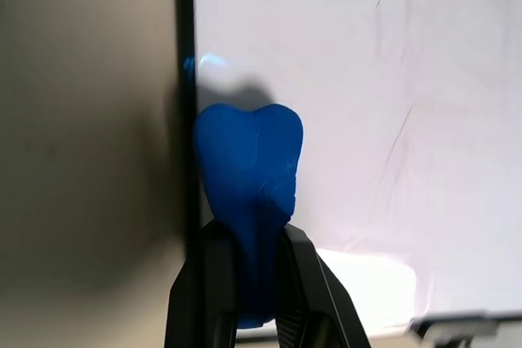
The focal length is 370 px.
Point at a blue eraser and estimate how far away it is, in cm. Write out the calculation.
Position in the image: (248, 183)
Edge pixels: (248, 111), (248, 326)
Apparent size = 326 - 111 = 215 px
Real size: about 6.8 cm
Depth = focal length * real size / apparent size = 370 * 6.8 / 215 = 11.7 cm
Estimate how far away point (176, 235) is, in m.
0.15
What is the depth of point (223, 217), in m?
0.12
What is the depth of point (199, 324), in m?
0.08
